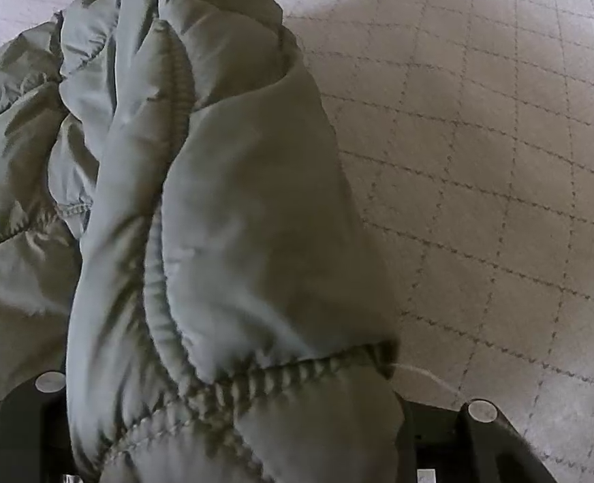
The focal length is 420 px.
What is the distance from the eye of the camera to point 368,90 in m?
0.235

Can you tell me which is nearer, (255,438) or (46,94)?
(255,438)

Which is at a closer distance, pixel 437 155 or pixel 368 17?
pixel 437 155

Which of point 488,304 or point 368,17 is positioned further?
point 368,17

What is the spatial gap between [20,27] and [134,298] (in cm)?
48.7

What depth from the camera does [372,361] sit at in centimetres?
8.0

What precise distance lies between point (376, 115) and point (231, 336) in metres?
0.184

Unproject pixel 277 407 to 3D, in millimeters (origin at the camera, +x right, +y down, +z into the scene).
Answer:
(-2, 28, 68)

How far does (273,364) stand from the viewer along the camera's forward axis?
0.237 feet

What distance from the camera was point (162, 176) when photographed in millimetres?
90

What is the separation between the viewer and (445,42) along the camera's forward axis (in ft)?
0.771

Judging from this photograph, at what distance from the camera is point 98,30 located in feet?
0.542

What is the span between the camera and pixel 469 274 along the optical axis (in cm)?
17.5

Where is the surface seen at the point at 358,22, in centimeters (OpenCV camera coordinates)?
(5.0, -15.1, 26.6)

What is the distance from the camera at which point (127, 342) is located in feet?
0.242

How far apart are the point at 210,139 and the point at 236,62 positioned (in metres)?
0.029

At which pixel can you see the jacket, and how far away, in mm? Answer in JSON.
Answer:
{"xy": [222, 270], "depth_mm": 78}

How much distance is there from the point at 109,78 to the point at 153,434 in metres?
0.141
